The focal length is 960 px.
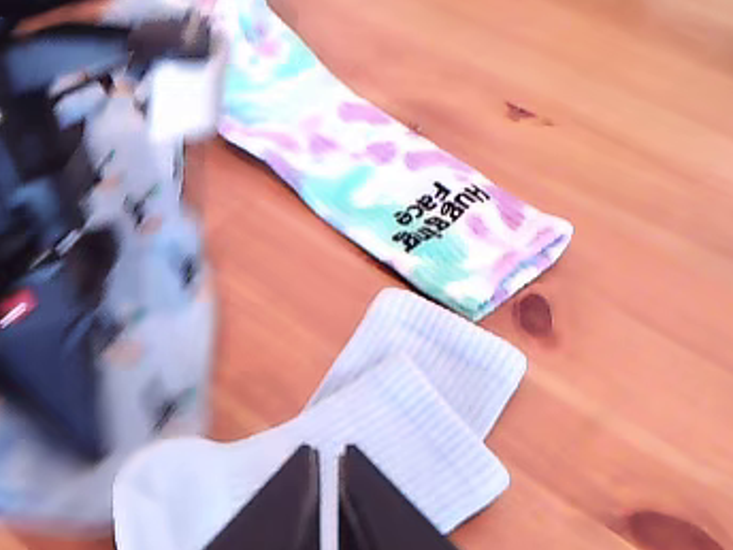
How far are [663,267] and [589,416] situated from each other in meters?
0.092

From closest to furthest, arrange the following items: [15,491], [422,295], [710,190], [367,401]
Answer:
[15,491], [367,401], [422,295], [710,190]

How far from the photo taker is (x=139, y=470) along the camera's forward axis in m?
0.299

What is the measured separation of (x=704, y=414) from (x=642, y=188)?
12.8 centimetres

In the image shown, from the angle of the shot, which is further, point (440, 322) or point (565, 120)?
point (565, 120)

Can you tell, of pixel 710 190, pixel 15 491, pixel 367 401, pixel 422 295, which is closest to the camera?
pixel 15 491

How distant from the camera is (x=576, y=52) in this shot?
0.541 meters

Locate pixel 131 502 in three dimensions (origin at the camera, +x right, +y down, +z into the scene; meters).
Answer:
(-0.072, 0.069, 0.292)

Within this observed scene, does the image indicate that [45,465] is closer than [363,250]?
Yes

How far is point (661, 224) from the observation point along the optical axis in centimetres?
45.3

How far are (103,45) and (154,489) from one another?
0.138 meters

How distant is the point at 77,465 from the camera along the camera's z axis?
32.1 cm

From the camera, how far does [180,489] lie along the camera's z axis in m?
0.307

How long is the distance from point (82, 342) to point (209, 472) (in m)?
0.061

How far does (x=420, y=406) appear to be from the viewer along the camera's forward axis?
14.17 inches

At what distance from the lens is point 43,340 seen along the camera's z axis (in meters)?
0.284

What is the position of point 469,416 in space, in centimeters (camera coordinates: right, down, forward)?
(3.9, 5.4, 37.0)

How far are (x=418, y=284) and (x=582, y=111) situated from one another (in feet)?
0.511

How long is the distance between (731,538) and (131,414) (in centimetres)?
21.8

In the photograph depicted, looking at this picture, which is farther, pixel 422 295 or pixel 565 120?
pixel 565 120

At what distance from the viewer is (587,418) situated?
0.380 m

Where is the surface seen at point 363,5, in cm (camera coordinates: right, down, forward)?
(-0.2, -15.8, 56.4)

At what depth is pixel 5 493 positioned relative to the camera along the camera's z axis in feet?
1.056
